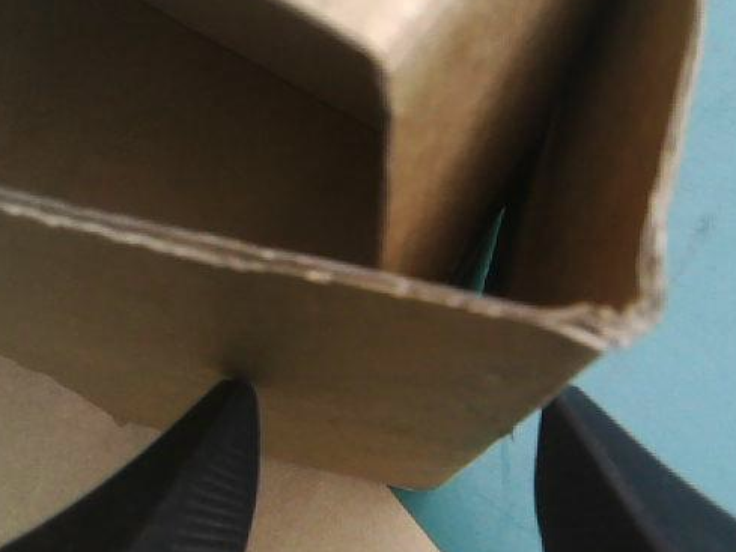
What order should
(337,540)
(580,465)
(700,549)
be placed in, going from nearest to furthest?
(700,549), (580,465), (337,540)

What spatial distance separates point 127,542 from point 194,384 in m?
0.074

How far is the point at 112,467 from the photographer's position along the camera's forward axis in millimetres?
240

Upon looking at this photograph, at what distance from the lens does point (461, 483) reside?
243mm

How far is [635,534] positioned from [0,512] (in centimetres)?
21.5

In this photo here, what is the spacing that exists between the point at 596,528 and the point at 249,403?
52 mm

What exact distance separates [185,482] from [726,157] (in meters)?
0.254

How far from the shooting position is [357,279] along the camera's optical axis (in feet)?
0.242

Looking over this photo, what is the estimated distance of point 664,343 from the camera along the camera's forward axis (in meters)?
0.256

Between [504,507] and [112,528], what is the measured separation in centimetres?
18.3

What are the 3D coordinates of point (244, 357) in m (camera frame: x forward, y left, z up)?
(0.115, 0.019, -0.012)

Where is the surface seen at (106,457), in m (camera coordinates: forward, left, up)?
(0.241, 0.082, -0.057)

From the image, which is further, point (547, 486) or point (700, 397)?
point (700, 397)

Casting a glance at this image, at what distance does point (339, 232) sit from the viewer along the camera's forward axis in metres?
0.254

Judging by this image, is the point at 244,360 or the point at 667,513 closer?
the point at 667,513

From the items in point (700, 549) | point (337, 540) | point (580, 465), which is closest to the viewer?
point (700, 549)

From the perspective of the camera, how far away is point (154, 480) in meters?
0.089

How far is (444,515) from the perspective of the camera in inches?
9.44

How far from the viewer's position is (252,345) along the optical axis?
0.107m

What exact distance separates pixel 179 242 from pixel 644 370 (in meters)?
0.212

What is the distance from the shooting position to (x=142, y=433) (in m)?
0.242

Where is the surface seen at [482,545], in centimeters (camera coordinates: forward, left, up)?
(23.8, -3.6, -8.4)

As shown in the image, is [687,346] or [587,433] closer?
[587,433]
